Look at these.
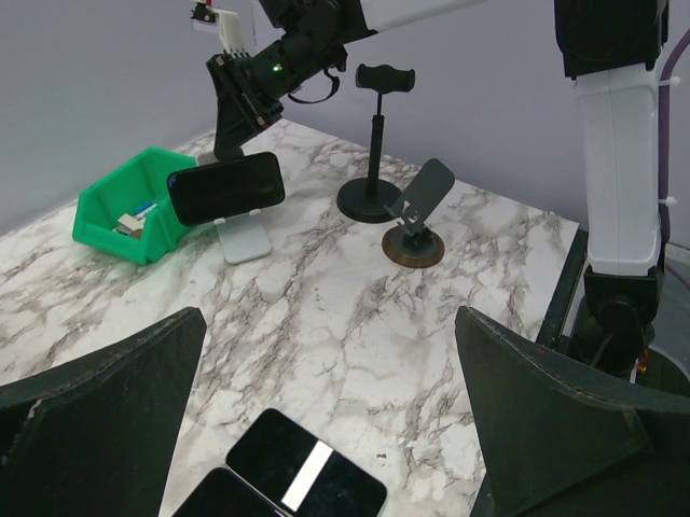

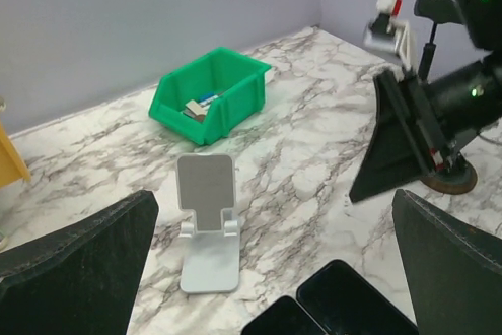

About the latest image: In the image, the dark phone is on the right.
